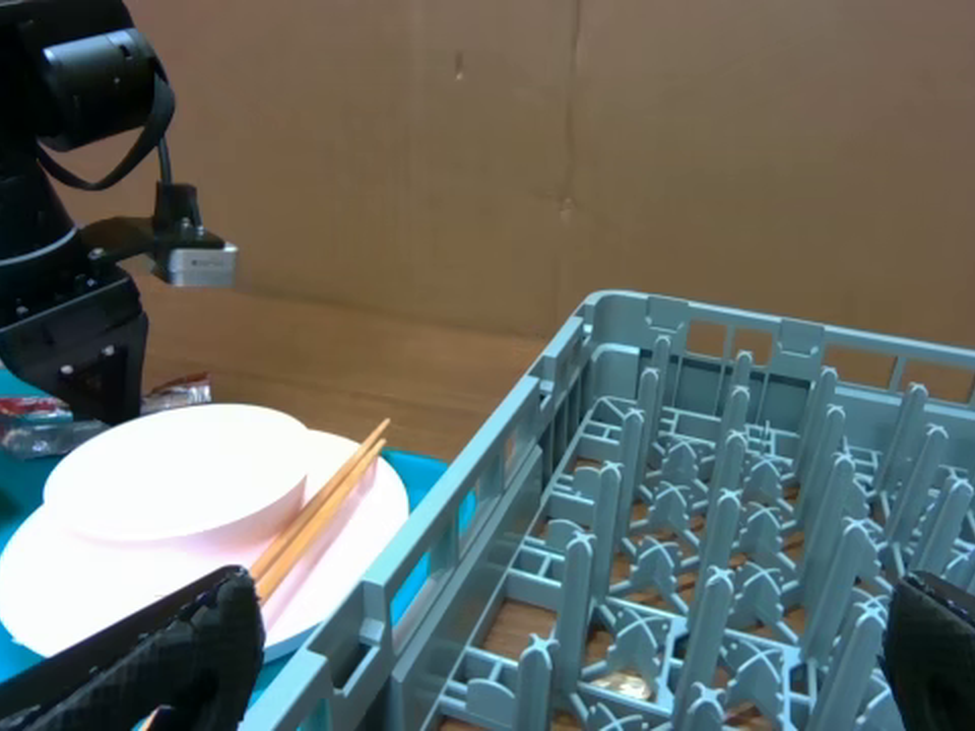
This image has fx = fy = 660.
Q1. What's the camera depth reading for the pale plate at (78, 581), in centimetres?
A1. 30.0 cm

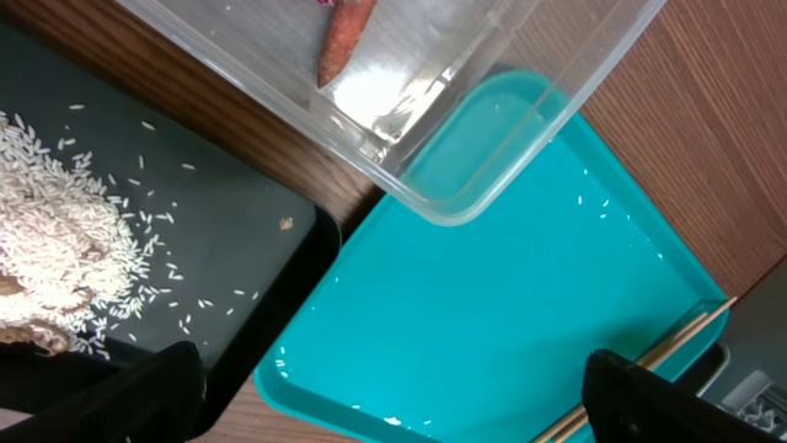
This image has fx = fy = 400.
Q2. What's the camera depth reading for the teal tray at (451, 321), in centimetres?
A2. 33.1 cm

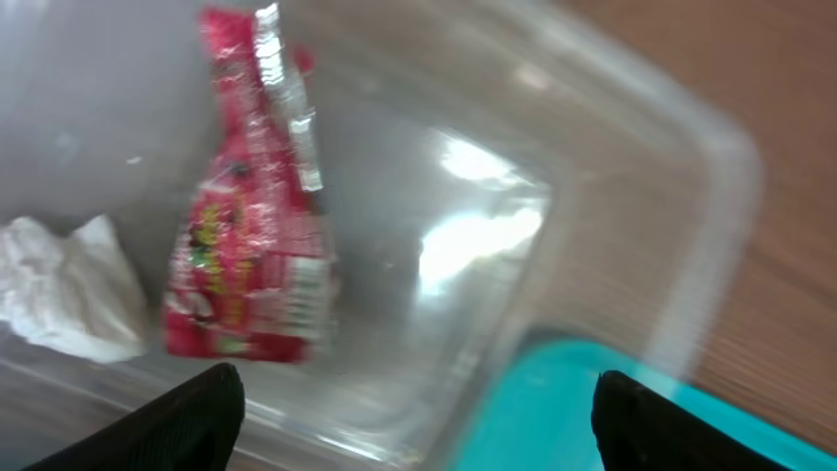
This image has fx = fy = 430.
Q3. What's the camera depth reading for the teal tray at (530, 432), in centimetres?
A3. 22.5 cm

